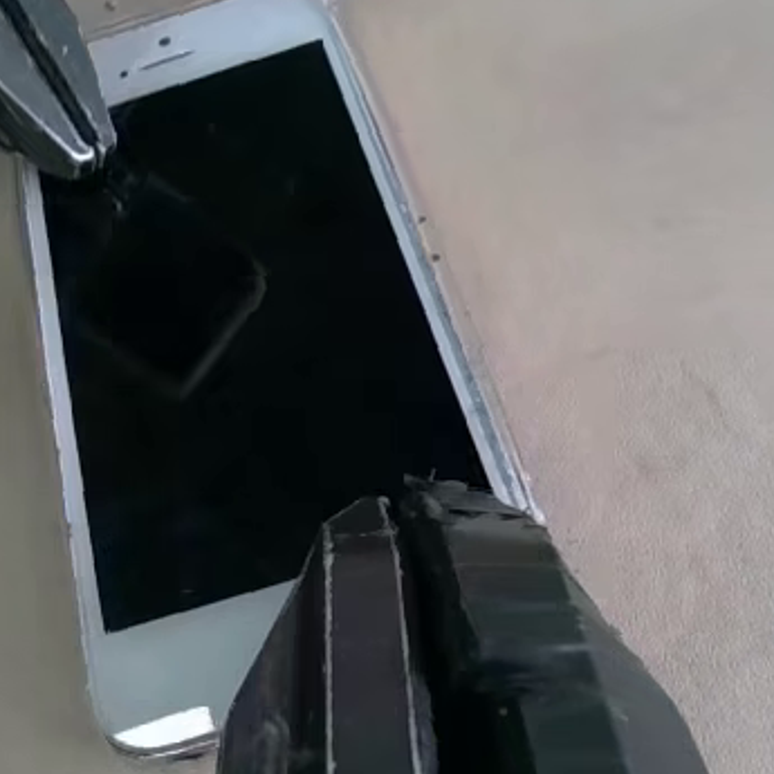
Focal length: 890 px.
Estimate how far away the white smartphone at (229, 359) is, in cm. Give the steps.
True size ≈ 5.9 cm
Opposite edges: (54, 431), (436, 275)
Apparent size = √((436 - 54)² + (431 - 275)²) = 413 px
Distance = focal length · true size / apparent size = 890 · 5.9 / 413 = 12.7 cm
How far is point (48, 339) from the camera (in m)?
0.132
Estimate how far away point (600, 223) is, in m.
0.128
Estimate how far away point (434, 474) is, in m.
0.115
